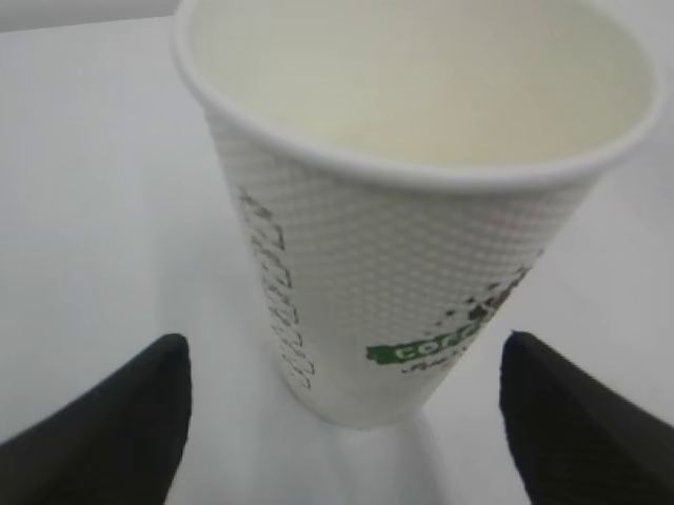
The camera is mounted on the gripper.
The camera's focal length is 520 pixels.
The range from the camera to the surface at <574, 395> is 8.5 cm.
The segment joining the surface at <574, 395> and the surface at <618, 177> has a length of 20.5 cm.
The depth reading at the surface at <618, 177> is 25.5 cm.
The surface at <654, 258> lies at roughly 21.9 cm from the camera.
